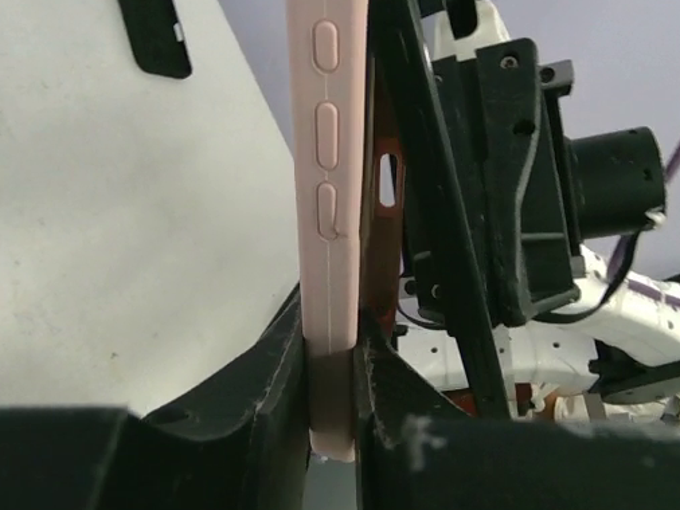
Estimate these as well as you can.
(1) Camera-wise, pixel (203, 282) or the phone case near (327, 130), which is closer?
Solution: The phone case near (327, 130).
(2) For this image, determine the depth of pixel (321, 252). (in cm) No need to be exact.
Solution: Around 10 centimetres.
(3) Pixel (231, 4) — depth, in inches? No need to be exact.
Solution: Around 28 inches.
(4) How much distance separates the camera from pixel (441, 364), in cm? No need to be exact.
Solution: Around 52 centimetres.
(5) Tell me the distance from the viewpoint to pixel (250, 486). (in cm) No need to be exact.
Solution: Around 6 centimetres.
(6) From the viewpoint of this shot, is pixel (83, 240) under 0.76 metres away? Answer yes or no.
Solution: Yes.
